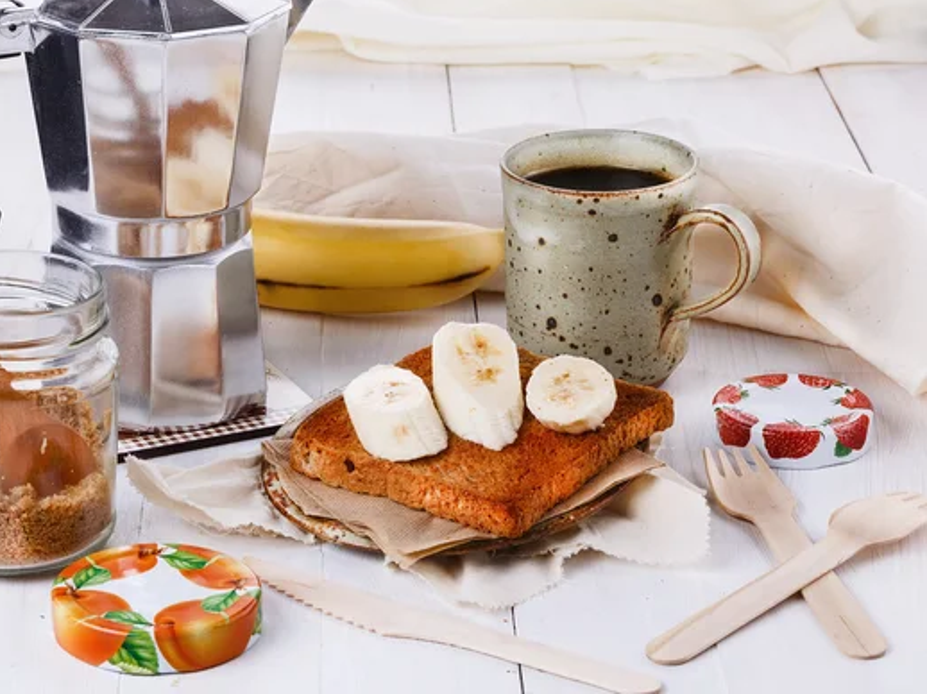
Q1. Let me know the depth of the slice of toast located at (x=476, y=465). Report lengths in centimeters.
A1. 99.4

Q2. What is the longest dimension of the slice of toast located at (x=476, y=465) in centimeters?
A2. 14.3

